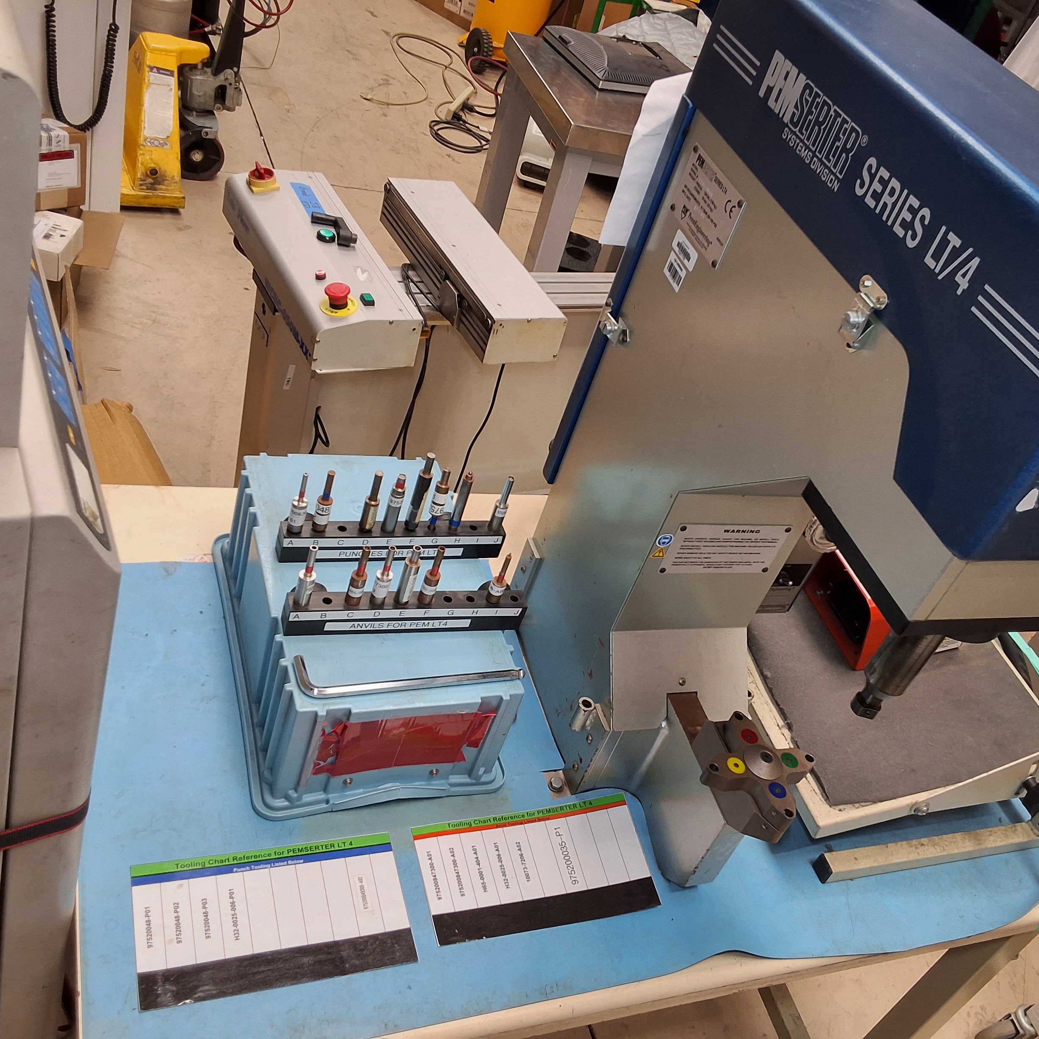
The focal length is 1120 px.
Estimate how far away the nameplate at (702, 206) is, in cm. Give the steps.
Edge pixels: (696, 144), (714, 267)
True size ~ 11.6 cm
Size in pixels = sqrt((714 - 696)**2 + (267 - 144)**2) = 124 px
Depth = focal length * true size / size in pixels = 1120 * 11.6 / 124 = 104.8 cm
